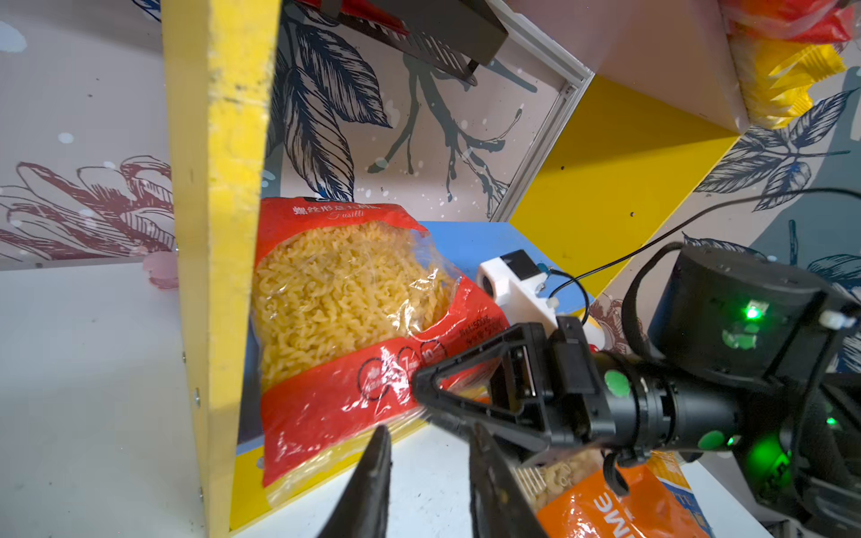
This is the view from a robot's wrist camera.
### The orange PASTATIME bag at <587, 514> doesn't move, so does the red spiral-pasta bag at <366, 309> have to travel farther from the camera or closer to the camera to get to it?
farther

### Down or up in the picture: which way must the red spiral-pasta bag at <366, 309> go to end up at the orange PASTATIME bag at <587, 514>?
down

### In the wrist camera image, does the red spiral-pasta bag at <366, 309> need to be moved right or left to be at the orange PASTATIME bag at <587, 514>?
right

